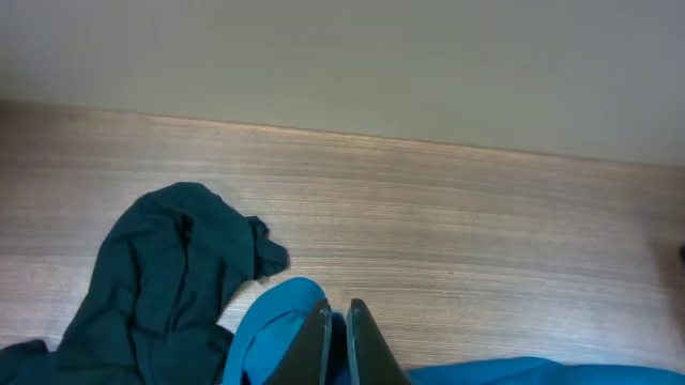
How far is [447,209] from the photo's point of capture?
574mm

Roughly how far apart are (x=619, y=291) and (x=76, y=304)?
77.5 centimetres

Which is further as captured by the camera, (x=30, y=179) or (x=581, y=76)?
(x=30, y=179)

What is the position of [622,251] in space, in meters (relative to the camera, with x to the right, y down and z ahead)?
(0.456, 0.096, 0.560)

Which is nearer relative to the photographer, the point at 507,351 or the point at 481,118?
the point at 507,351

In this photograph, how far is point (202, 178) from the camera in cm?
56.5

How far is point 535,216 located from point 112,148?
2.367 feet

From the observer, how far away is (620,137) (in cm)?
60.3

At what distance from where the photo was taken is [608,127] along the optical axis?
0.58 metres

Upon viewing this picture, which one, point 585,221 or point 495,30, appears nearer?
point 495,30

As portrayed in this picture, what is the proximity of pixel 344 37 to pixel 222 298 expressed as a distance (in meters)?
0.39

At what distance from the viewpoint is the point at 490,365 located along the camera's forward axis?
45.1 centimetres

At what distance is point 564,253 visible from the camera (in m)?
0.55

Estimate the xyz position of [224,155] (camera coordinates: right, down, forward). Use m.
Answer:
(-0.202, -0.064, 0.591)

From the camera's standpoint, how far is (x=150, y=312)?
434 millimetres

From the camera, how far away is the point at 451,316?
48.5 centimetres

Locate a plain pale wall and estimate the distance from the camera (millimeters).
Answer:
(343, 54), 486 millimeters

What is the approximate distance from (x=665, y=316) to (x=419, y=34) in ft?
1.79
